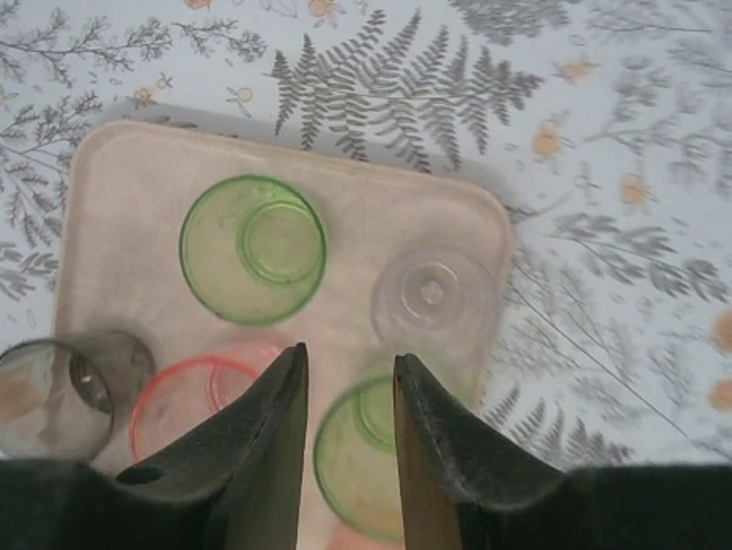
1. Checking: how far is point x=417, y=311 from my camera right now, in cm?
Depth: 37.7 cm.
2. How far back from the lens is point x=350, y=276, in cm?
Point x=350, y=276 sits about 37.9 cm away.
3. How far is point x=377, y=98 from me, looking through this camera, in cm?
Its depth is about 36.8 cm.
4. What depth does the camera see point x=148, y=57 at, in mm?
Maybe 376 mm.
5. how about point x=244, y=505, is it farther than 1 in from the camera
yes
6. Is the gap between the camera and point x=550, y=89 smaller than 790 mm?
yes
